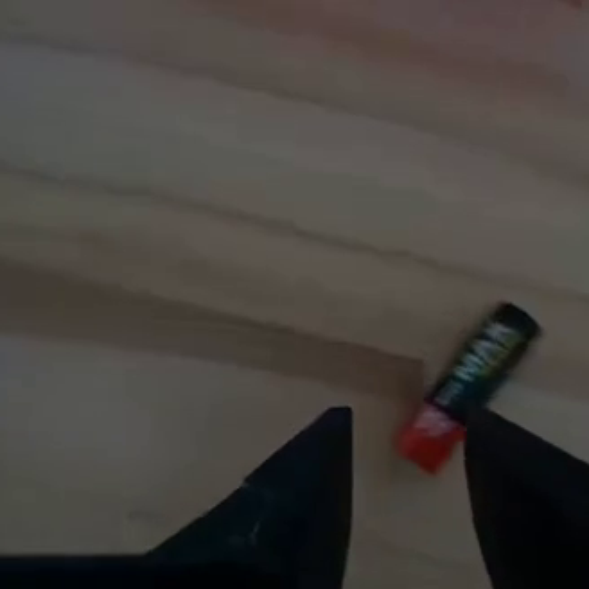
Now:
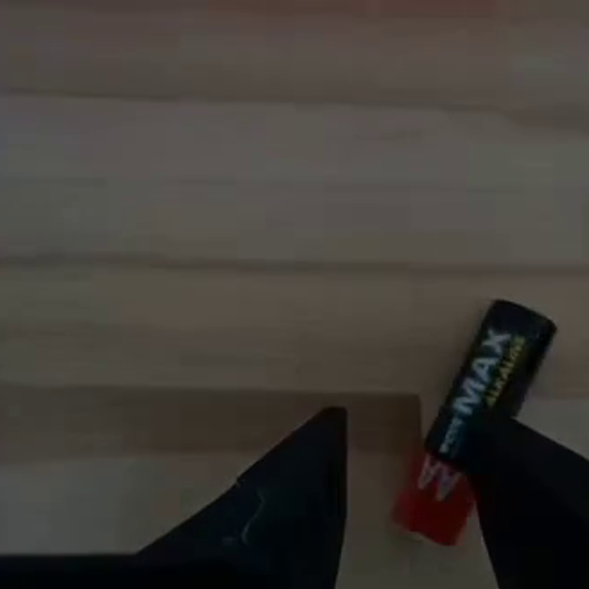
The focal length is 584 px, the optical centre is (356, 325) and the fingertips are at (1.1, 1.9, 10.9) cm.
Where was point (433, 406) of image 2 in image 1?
[436, 369]
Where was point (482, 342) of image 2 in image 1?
[484, 329]
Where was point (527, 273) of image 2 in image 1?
[523, 284]
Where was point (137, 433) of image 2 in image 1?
[202, 344]
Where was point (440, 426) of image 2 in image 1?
[440, 385]
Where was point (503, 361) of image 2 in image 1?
[500, 347]
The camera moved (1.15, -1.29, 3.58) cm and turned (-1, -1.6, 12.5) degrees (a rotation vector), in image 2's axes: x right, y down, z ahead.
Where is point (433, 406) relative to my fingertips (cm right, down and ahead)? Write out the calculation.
Match in image 1: (436, 369)
Lens distortion: small
Corrected for the turn = (436, 369) rotated by (1, 1.6, -12.5) degrees = (459, 339)
Disparity in y = 339 - 406 = -67 px
Pixels from centre = 339 - 325 = 14 px
Depth = (focal length · move down - pixels from centre · move ahead) / disparity = (584 · (-1.29) - 14 · 3.58) / (-67) = (-753.36 - 50.12) / (-67) = -803.48 / (-67) = 12.0 cm
Right of the camera = (x - centre x) · depth / focal length = (433 - 356) · 12.0 / 584 = 1.6 cm
Down from the camera = (y - centre y) · depth / focal length = (406 - 325) · 12.0 / 584 = 1.7 cm
Offset = (right, down, depth) - fingertips = (1.6, 1.7, 12.0) - (1.1, 1.9, 10.9) = (0.5, -0.2, 1.1) cm
Would the fingertips close on that exact spot? maybe
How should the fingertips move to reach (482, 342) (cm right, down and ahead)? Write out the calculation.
Match in image 1: (484, 329)
Lens distortion: small
Corrected for the turn = (484, 329) rotated by (1, 1.6, -12.5) degrees = (498, 289)
Disparity in y = 289 - 342 = -53 px
Pixels from centre = 289 - 325 = -36 px
Depth = (focal length · move down - pixels from centre · move ahead) / disparity = (584 · (-1.29) - (-36) · 3.58) / (-53) = (-753.36 - (-128.88)) / (-53) = -624.48 / (-53) = 11.8 cm
Right of the camera = (x - centre x) · depth / focal length = (482 - 356) · 11.8 / 584 = 2.5 cm
Down from the camera = (y - centre y) · depth / focal length = (342 - 325) · 11.8 / 584 = 0.3 cm
Offset = (right, down, depth) - fingertips = (2.5, 0.3, 11.8) - (1.1, 1.9, 10.9) = (1.4, -1.6, 0.9) cm
Would the fingertips close on that exact spot? maybe
